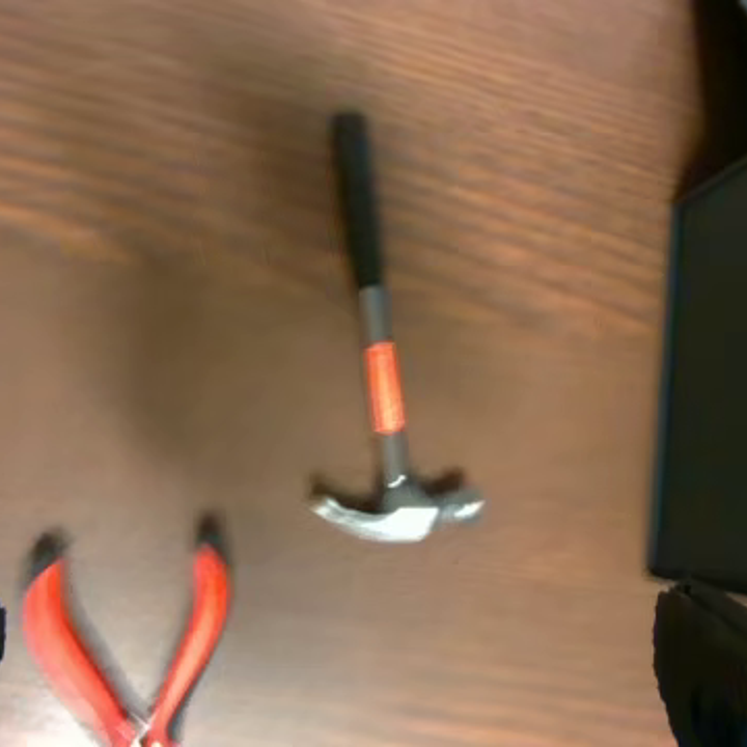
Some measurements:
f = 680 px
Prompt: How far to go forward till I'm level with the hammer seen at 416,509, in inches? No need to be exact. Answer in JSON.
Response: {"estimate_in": 6}

